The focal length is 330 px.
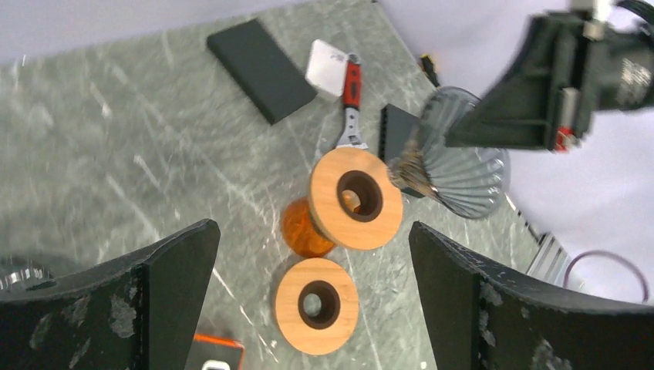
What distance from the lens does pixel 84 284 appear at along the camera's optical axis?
75mm

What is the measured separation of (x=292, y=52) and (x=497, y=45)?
16.55 inches

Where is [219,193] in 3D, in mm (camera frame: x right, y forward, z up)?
(-143, 445, -8)

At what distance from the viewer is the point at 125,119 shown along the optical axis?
1.375ft

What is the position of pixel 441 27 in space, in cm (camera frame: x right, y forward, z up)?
(25.5, 73.2, 35.4)

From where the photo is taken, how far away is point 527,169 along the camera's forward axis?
2.453ft

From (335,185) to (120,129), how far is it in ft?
0.922

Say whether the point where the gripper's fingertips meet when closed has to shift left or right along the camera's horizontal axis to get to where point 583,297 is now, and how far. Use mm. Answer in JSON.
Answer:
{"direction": "right", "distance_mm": 60}

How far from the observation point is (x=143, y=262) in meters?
0.092

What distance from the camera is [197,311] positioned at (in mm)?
126

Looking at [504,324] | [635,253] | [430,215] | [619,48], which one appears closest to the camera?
[504,324]

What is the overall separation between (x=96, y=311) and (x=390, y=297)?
49.3 centimetres

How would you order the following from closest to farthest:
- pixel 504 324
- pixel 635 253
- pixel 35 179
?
pixel 504 324, pixel 35 179, pixel 635 253

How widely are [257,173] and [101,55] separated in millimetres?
253

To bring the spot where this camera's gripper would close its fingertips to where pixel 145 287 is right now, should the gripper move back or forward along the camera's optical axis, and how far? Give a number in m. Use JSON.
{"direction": "back", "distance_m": 0.060}

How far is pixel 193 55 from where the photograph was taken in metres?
0.494

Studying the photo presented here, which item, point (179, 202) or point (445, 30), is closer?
point (179, 202)

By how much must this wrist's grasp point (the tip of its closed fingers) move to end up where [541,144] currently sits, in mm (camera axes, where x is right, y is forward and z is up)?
(182, 120, 52)

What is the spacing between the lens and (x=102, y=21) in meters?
0.419

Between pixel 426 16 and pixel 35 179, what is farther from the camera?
pixel 426 16

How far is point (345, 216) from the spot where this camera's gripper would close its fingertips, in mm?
209

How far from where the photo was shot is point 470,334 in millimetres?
86

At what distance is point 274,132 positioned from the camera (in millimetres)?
517

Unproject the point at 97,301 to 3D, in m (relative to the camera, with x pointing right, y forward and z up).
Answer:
(-0.049, 0.071, -0.025)

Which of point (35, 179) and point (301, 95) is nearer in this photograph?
point (35, 179)

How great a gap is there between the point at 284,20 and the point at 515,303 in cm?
64.1

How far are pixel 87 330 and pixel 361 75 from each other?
0.626 meters
